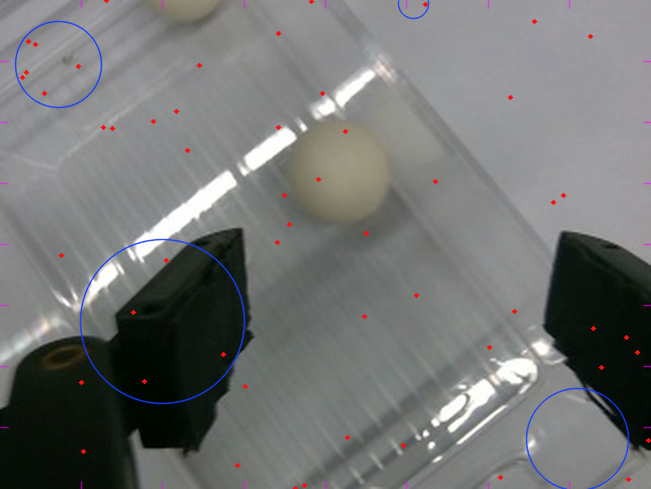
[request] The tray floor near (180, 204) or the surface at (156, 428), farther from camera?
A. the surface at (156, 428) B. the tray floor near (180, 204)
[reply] B.
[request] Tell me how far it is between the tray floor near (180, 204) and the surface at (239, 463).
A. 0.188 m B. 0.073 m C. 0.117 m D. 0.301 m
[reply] C.
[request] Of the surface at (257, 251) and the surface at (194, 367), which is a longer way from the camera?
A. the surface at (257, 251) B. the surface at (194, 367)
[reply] A.
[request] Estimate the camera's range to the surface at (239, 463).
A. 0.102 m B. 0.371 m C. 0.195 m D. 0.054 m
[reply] C.
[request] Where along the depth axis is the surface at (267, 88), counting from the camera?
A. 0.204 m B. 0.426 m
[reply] A.
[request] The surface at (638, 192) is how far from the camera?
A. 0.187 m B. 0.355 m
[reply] A.
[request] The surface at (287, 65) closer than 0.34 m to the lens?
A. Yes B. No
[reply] A.
